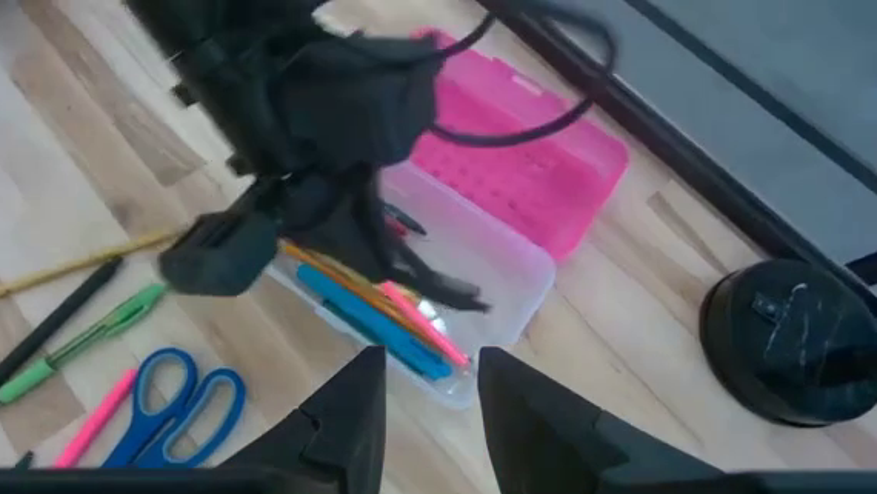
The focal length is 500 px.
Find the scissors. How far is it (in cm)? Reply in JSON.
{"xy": [157, 428], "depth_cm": 32.5}
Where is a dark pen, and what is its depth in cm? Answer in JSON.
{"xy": [34, 340], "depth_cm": 34.0}
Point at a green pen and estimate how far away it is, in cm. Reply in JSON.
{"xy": [136, 307], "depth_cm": 35.4}
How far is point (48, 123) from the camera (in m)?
0.411
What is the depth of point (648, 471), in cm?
5.7
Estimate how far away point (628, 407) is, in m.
0.366
